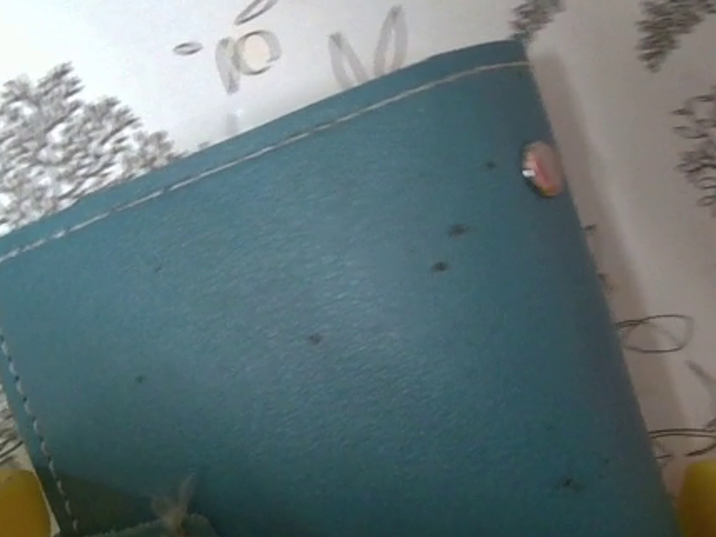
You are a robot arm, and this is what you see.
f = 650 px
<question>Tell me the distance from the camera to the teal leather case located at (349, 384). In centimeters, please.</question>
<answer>About 8.0 centimeters.</answer>
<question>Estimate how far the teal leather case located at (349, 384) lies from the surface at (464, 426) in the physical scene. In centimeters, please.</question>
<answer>About 1.5 centimeters.</answer>
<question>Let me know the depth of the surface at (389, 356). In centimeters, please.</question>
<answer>About 7.9 centimeters.</answer>
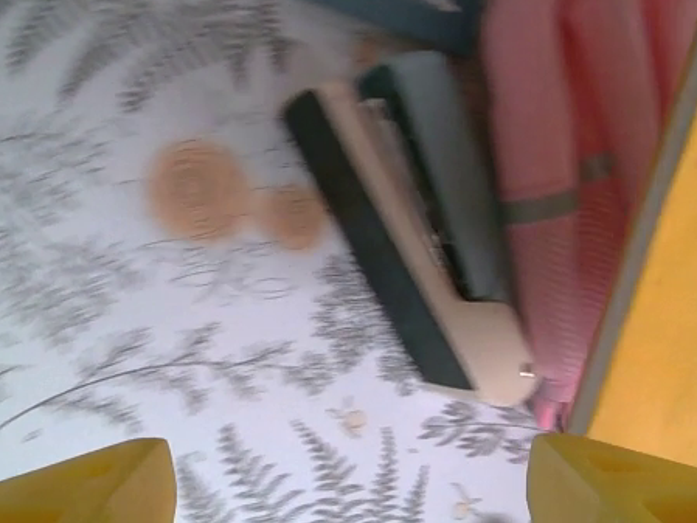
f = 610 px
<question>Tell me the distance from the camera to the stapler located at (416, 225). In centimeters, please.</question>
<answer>About 23.3 centimeters.</answer>
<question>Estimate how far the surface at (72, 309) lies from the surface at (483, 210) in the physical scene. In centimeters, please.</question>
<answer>About 16.3 centimeters.</answer>
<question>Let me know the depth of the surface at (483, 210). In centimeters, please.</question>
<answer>About 25.1 centimeters.</answer>
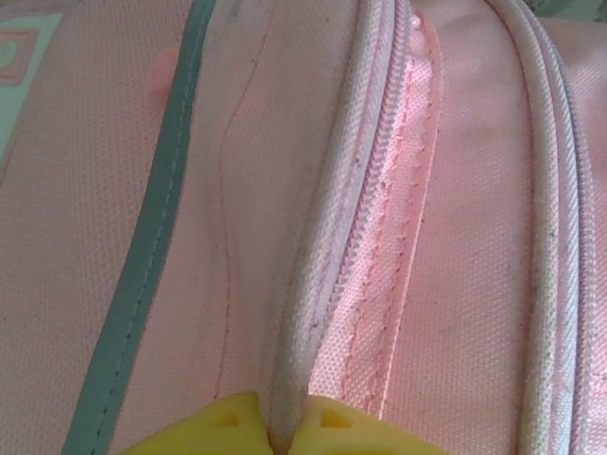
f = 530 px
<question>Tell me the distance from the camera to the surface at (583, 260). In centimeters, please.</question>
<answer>About 11.8 centimeters.</answer>
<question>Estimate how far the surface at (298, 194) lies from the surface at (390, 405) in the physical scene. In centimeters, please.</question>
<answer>About 4.7 centimeters.</answer>
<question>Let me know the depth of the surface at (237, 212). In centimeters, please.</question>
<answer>About 10.9 centimeters.</answer>
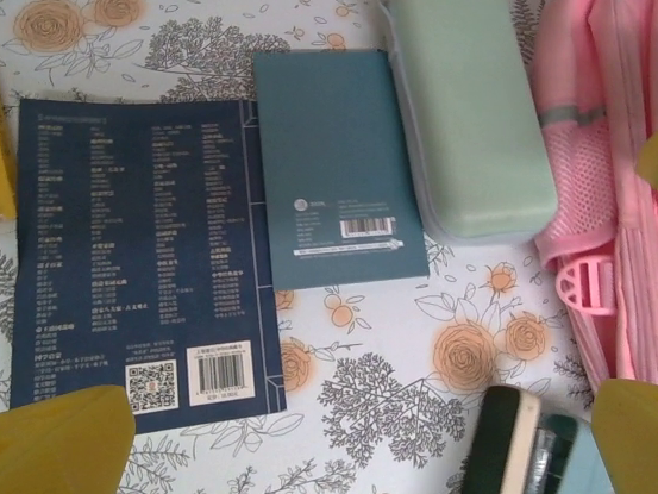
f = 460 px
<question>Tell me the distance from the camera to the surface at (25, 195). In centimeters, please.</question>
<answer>About 25.6 centimeters.</answer>
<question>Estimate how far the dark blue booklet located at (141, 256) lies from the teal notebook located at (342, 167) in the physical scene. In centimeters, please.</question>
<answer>About 12.4 centimeters.</answer>
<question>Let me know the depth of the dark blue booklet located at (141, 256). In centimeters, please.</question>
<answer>About 25.8 centimeters.</answer>
